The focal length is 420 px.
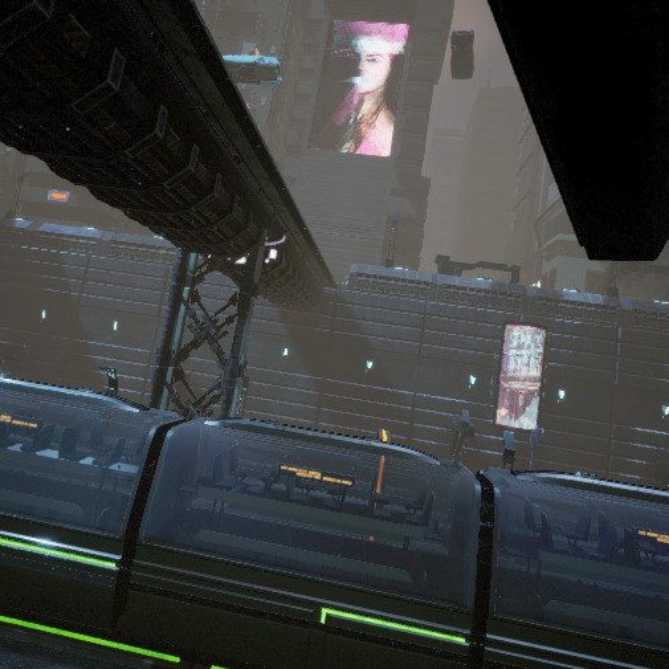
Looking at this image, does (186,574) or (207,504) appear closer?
(186,574)

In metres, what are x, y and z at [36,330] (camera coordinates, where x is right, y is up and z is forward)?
(-21.12, 0.38, 30.59)

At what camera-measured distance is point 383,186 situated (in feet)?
131

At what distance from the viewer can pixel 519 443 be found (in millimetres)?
26468

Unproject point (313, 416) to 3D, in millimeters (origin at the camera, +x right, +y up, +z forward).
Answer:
(-1334, -5237, 27909)

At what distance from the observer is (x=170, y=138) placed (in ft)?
26.2

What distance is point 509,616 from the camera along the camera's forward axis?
9732mm

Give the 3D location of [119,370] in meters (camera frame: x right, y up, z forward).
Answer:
(-14.62, -2.35, 29.50)

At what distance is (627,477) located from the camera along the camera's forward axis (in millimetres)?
25688

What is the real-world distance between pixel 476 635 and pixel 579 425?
64.7ft

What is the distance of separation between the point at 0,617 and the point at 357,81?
64281 mm

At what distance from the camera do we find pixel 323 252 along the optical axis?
131ft

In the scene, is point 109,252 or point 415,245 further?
point 415,245

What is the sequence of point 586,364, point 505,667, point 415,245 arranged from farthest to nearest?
point 415,245 → point 586,364 → point 505,667

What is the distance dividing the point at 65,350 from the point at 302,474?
2680 cm

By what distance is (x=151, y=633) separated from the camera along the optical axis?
1071 centimetres

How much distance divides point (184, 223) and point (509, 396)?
22.8 m

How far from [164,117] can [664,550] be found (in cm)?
1524

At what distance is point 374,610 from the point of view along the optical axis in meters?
10.0

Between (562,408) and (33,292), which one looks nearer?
(562,408)

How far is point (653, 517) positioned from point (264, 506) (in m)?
10.5

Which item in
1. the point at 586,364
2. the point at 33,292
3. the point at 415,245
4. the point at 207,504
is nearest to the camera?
the point at 207,504

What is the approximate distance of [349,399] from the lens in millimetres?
27757
